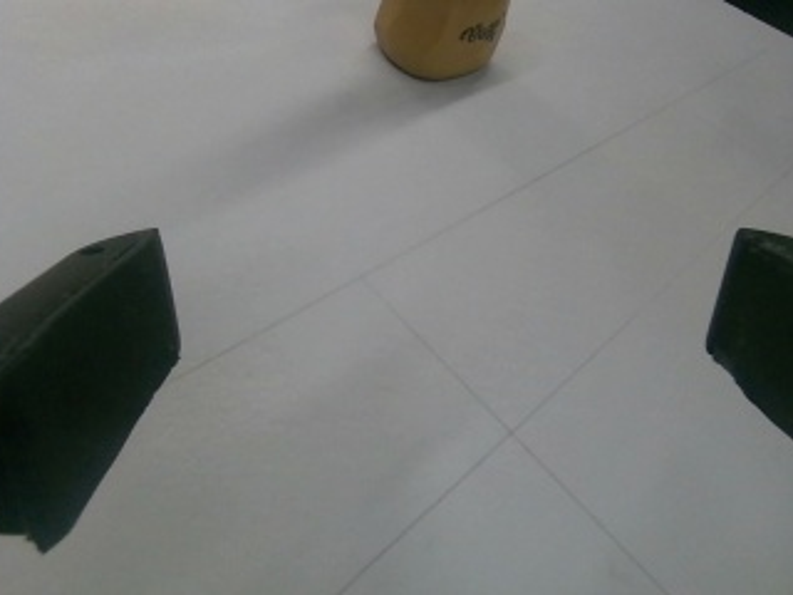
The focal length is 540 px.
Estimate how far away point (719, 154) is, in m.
0.367
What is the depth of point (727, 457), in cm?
22.2
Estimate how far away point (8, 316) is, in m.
0.061
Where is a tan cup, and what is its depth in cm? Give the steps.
Position in the image: (437, 33)
Edge pixels: (377, 39), (496, 39)
Size in pixels = 496 - 377 = 119 px
Real size ~ 7.7 cm
Depth = focal length * real size / size in pixels = 540 * 7.7 / 119 = 34.9 cm
